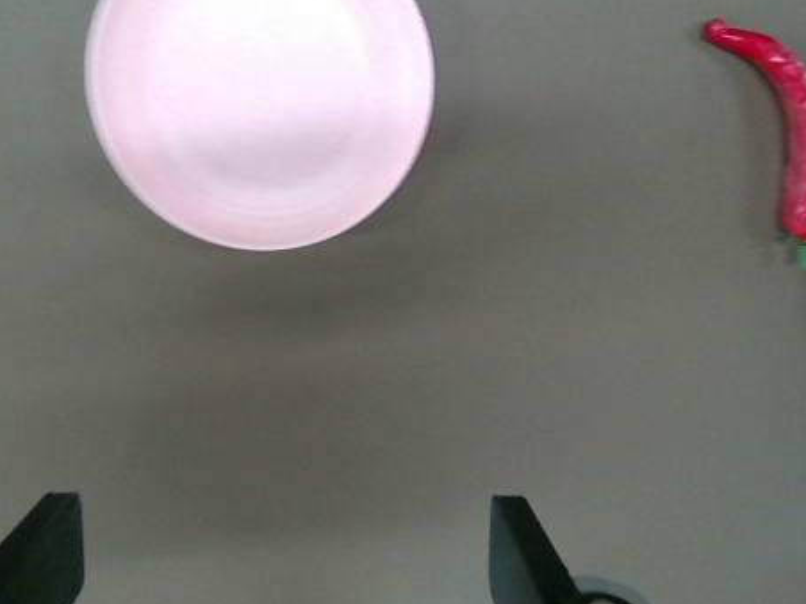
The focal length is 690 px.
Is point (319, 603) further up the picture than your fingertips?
No
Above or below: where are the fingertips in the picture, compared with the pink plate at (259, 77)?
Below
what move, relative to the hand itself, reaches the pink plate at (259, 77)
0.033 meters to the left, 0.143 meters up, 0.261 meters forward
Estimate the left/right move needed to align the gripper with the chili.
0.300 meters to the right
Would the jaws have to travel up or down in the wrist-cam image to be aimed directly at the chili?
Up
